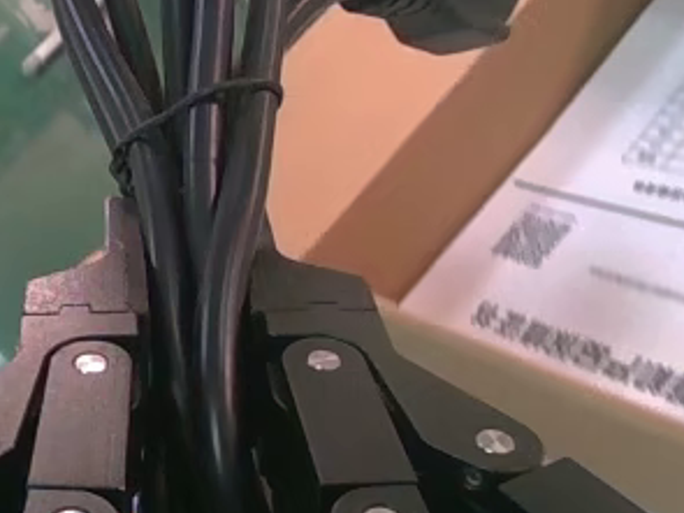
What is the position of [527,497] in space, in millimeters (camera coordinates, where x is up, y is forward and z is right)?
(-24, 107, 18)

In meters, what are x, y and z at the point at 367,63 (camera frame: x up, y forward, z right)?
(0.089, 0.475, 0.010)

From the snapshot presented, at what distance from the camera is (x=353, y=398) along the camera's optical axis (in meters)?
0.119

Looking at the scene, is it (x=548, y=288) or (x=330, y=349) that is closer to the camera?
(x=330, y=349)

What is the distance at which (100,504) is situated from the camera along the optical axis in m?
0.096

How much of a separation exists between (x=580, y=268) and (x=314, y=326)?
0.858ft

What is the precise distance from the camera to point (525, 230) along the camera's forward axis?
16.19 inches

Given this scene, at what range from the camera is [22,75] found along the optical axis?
2.876 metres

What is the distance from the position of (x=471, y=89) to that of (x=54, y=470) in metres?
0.351

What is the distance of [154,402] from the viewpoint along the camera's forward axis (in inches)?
5.31

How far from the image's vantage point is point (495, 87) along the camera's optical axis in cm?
43.8

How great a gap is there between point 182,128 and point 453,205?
0.296 m

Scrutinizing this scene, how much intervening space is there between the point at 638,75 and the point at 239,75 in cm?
33.0

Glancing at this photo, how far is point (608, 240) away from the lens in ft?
1.265

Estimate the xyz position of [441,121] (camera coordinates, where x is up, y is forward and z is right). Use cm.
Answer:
(5.4, 42.2, 3.8)

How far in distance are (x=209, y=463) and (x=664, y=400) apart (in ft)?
0.732

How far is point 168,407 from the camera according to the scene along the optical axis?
0.134 m

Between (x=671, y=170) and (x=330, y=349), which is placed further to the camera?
(x=671, y=170)

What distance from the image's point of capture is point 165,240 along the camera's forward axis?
5.46 inches

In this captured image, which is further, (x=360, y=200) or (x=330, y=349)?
(x=360, y=200)

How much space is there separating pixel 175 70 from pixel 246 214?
2.4 centimetres
